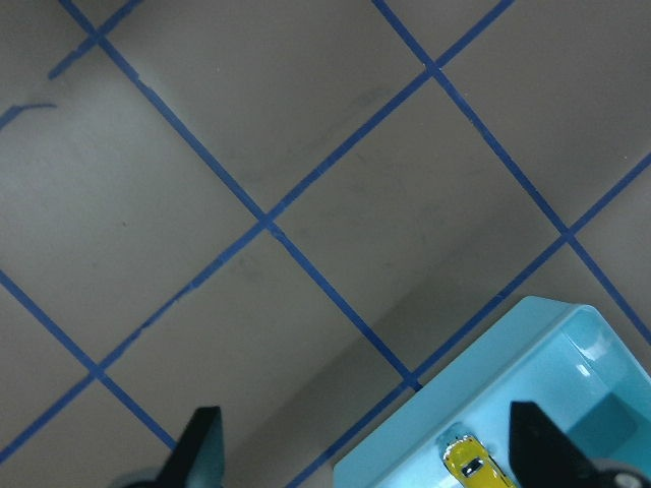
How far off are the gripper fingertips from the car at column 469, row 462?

Close to 41.5 centimeters.

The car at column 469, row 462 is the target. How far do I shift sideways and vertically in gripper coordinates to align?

It's 14.0 centimeters to the right and 21.0 centimeters down in the gripper's frame.

